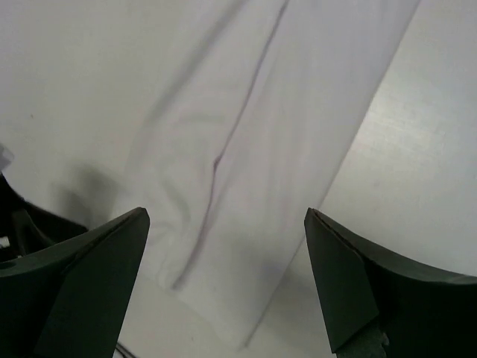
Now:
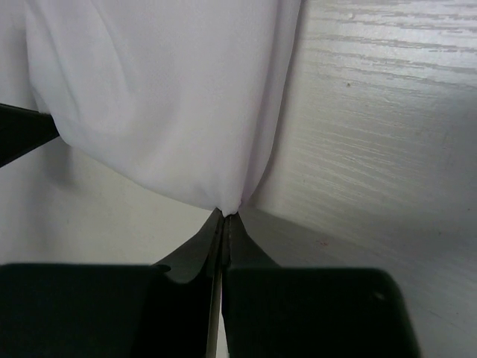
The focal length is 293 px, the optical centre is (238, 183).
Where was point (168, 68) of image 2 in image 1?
[300, 84]
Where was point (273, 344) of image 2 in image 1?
on the gripper
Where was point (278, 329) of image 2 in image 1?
on the gripper
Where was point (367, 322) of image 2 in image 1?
on the gripper
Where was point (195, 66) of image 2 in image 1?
[320, 88]
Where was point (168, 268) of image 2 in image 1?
on the gripper
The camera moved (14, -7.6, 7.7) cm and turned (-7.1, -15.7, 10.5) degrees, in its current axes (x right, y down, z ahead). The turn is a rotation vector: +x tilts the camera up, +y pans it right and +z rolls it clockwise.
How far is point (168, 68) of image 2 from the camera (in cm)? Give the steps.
In image 1: (300, 84)
Lens distortion: small
Corrected for the turn = (300, 84) rotated by (7.1, 15.7, -10.5) degrees = (371, 10)
Disparity in x = 371 - 168 = 203 px
Pixels from centre = 371 - 238 = 133 px
Depth = (focal length * move right - pixels from centre * move ahead) / disparity = (293 * 14 - 133 * 7.7) / 203 = (4102 - 1024.1) / 203 = 3077.9 / 203 = 15.2 cm
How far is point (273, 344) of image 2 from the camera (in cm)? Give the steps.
In image 1: it moves with the camera, so can't triangulate
Depth ~ 2.9 cm
